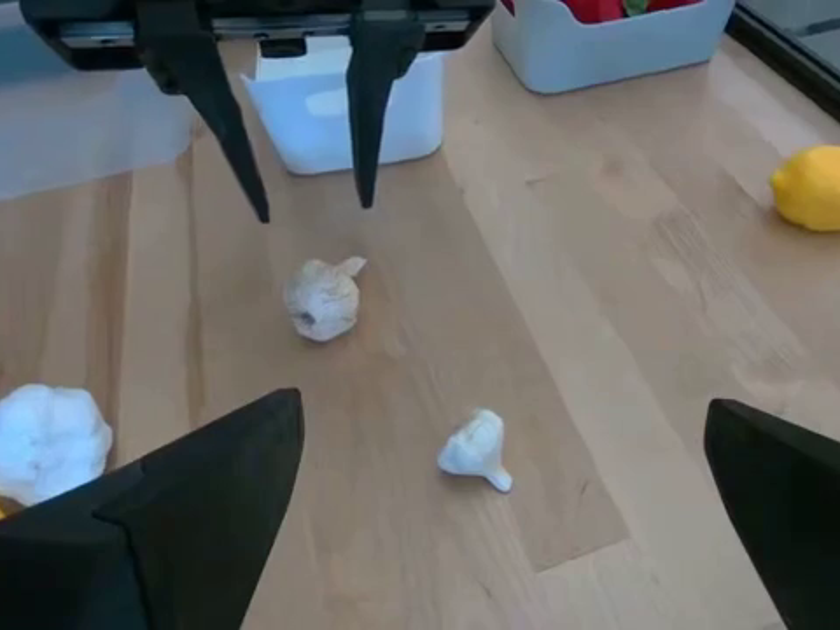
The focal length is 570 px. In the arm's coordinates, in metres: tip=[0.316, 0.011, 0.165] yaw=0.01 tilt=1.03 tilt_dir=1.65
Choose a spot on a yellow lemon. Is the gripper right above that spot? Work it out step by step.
Yellow lemon: pixel (833, 186)
Going straight down, the gripper lands at: (527, 608)
Offset right in the image ≈ 0.200 m
Offset up in the image ≈ 0.221 m
Image right, in the arm's axes = (cos(yaw), sin(yaw)) = (cos(0.01), sin(0.01)) = (1.000, 0.010)
Image up, in the arm's axes = (-sin(yaw), cos(yaw)) = (-0.010, 1.000)
Move = offset right * image right + offset up * image up = 0.200 * (1.000, 0.010) + 0.221 * (-0.010, 1.000) = (0.198, 0.223) m
Target = tip + move = (0.316, 0.011) + (0.198, 0.223) = (0.514, 0.234) m
Length of the move = sqrt(0.198^2 + 0.223^2) = 0.298 m
Lined up (within 0.02 m)? 0.298 >= 0.02, so no
